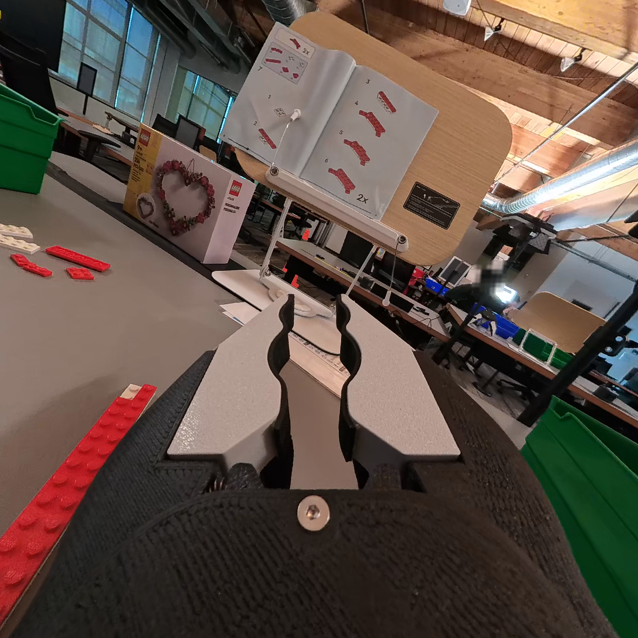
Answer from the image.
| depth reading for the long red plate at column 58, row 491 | 11.3 cm. |
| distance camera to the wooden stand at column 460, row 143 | 37.9 cm. |
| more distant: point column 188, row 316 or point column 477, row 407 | Point column 188, row 316. |
